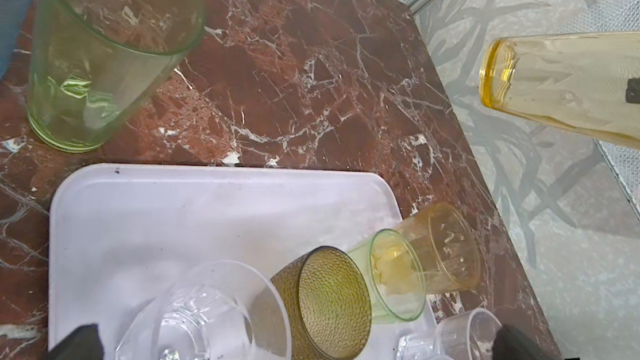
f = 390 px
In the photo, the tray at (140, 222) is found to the left of the gripper.
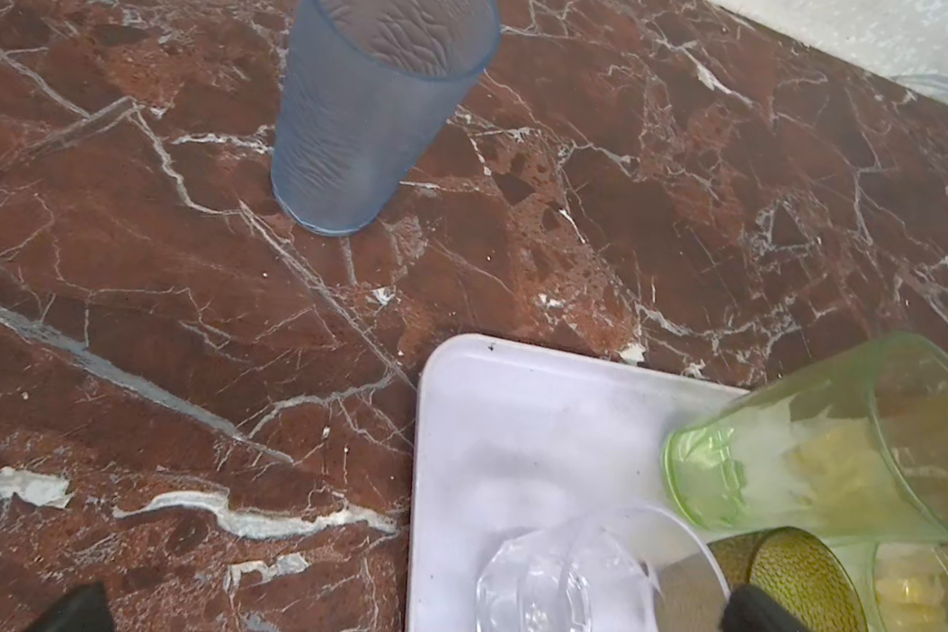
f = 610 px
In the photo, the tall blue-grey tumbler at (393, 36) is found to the left of the gripper.
